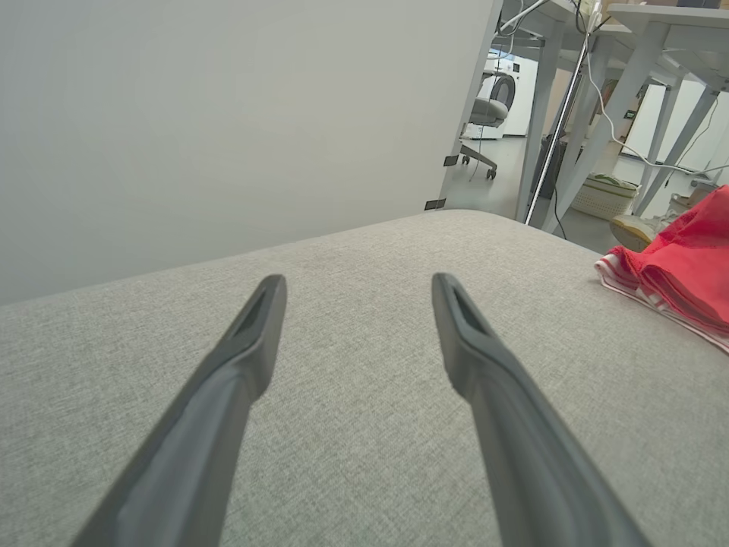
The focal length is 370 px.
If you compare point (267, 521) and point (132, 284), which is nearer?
point (267, 521)

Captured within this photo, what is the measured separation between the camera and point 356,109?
1.817 feet

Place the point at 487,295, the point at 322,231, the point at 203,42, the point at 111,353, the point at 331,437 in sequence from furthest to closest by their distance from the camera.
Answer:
1. the point at 322,231
2. the point at 203,42
3. the point at 487,295
4. the point at 111,353
5. the point at 331,437

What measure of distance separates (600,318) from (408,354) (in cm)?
18.8

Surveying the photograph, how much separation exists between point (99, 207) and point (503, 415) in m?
0.482

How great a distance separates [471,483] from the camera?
160mm

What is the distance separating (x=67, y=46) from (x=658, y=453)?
549mm

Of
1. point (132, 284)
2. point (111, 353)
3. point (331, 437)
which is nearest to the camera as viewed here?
point (331, 437)

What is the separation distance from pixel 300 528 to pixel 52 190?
0.430 m

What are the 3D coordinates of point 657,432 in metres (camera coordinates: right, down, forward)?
(0.163, 0.088, 0.210)

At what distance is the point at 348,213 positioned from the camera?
64.9cm

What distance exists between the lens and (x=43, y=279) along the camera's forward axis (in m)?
0.402

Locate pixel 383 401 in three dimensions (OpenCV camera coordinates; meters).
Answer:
(0.009, 0.064, 0.189)

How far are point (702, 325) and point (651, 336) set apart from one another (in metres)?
0.066

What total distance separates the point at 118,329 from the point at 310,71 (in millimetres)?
415

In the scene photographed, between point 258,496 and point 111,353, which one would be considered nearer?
point 258,496

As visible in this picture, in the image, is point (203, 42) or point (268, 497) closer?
point (268, 497)

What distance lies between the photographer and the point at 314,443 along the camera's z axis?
162 millimetres

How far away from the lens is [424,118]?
65.0cm

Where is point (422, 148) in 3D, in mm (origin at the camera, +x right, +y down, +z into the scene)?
(107, -233, 685)

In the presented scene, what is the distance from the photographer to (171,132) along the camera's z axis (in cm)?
41.3

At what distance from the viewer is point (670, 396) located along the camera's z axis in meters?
0.241

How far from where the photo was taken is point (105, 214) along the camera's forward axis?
1.349 feet
